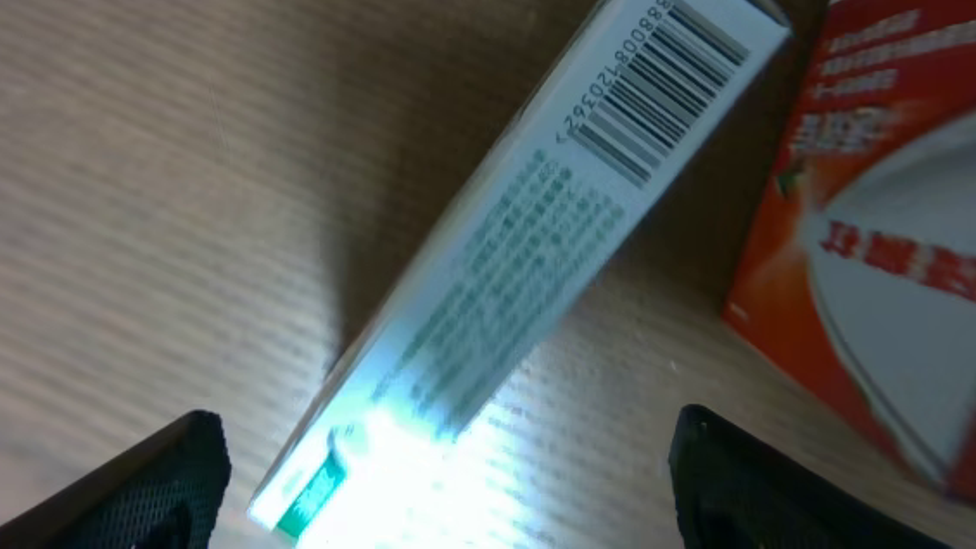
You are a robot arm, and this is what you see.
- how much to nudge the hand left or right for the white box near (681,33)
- 3.7cm right
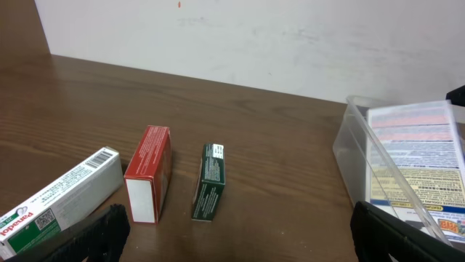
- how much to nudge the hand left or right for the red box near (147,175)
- 8.1cm left
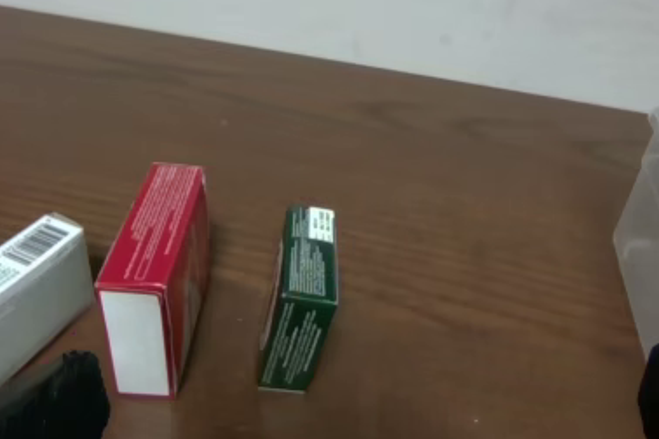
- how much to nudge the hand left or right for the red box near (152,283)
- 8.1cm left
